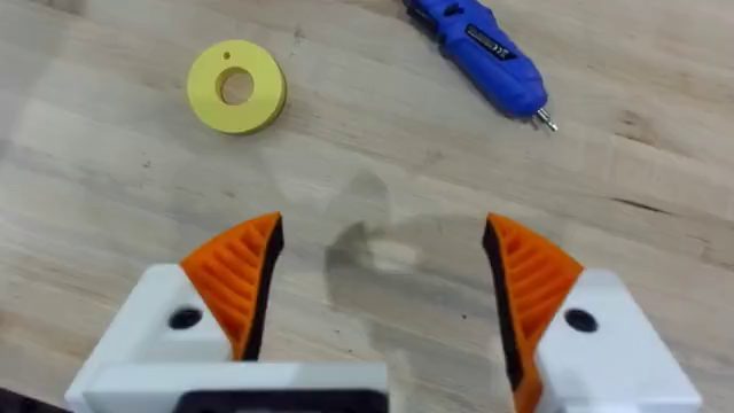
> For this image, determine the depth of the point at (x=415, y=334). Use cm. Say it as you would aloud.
thirty-nine centimetres
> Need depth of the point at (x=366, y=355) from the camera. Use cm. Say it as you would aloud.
thirty-nine centimetres
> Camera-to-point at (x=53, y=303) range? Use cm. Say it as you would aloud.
forty centimetres
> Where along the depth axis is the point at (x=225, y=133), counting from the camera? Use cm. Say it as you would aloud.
forty centimetres
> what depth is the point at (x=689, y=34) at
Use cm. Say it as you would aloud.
forty centimetres
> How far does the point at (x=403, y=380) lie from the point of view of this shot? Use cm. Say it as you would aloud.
thirty-nine centimetres
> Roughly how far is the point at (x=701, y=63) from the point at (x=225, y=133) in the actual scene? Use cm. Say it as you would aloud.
forty-six centimetres
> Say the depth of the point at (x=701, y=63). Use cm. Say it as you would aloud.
forty centimetres
